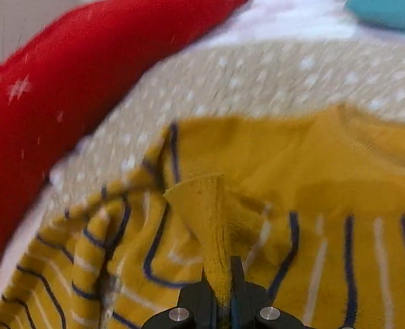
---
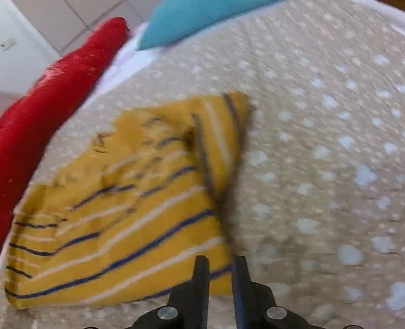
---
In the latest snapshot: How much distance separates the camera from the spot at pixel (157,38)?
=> 27 inches.
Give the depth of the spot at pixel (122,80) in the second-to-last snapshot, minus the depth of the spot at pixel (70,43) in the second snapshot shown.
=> -66 inches.
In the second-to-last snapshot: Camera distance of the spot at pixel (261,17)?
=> 23 inches.
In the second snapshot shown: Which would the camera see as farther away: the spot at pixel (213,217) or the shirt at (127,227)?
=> The shirt at (127,227).
